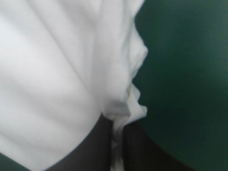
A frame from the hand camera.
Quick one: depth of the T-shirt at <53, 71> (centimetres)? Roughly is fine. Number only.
14
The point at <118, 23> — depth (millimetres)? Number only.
108
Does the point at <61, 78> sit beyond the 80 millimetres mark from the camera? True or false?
True
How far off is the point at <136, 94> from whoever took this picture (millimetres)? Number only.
119
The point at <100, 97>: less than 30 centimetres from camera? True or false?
True
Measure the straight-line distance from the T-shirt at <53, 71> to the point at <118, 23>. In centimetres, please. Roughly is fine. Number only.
6
